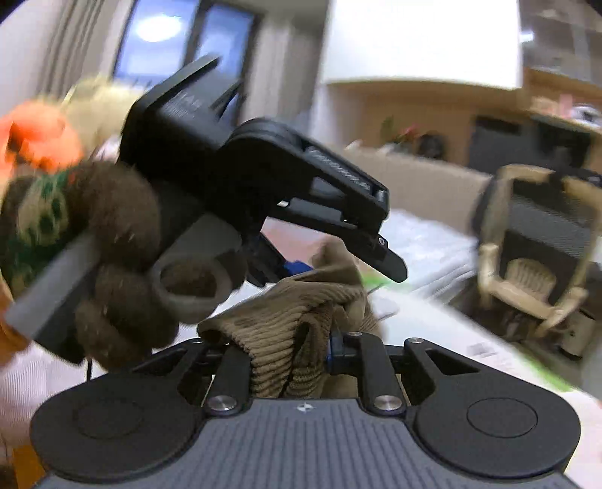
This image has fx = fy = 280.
(1) Of the two, the spot at column 443, row 107 and the spot at column 269, row 65, which one is farther back?
Solution: The spot at column 269, row 65
(2) Of the two, the spot at column 167, row 162 and the spot at column 243, row 31, which one is farther back?
Solution: The spot at column 243, row 31
(3) Of the two, the spot at column 423, row 170 and the spot at column 270, row 16, which one is farther back?
Solution: The spot at column 270, row 16
(4) Quick one: depth of the spot at column 203, row 229, in m?
Solution: 0.14 m
